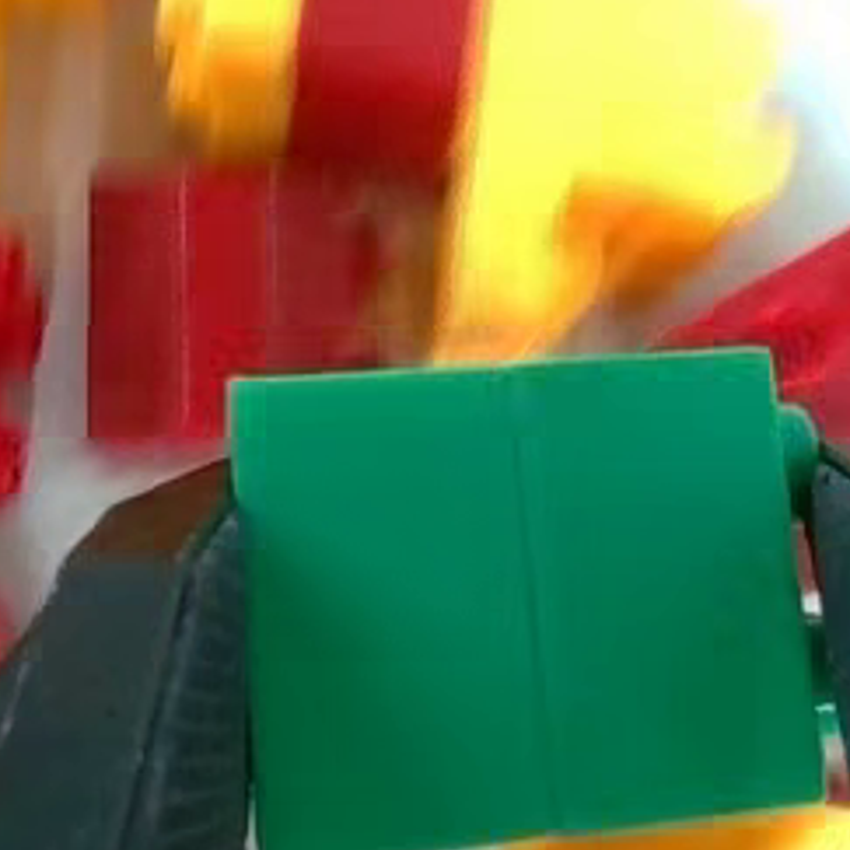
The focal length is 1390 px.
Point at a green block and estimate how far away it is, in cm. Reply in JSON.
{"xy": [529, 592], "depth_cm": 9.2}
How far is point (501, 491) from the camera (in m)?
0.09
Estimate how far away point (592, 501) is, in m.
0.09
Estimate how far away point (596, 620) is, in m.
0.09
